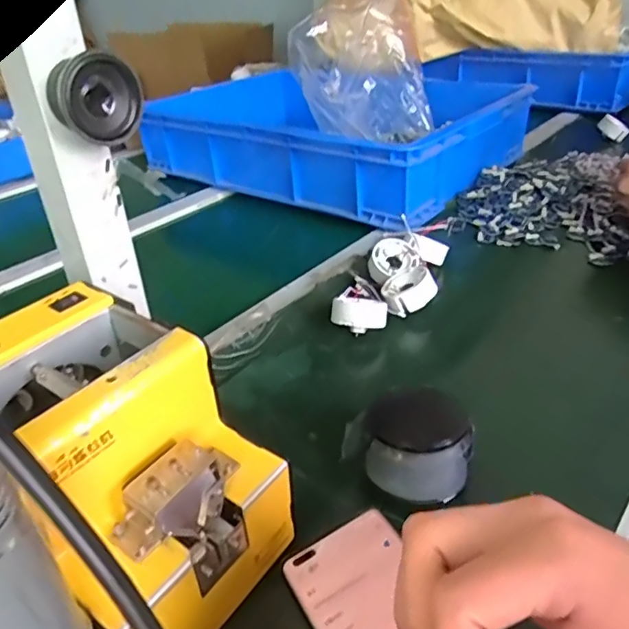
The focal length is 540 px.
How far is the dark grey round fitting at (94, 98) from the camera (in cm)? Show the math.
Edges: (46, 98), (143, 98)
Physical size ≈ 6.1 cm
Size in the image = 143 - 46 = 97 px
Distance = focal length * physical size / size in the image = 540 * 6.1 / 97 = 34.0 cm
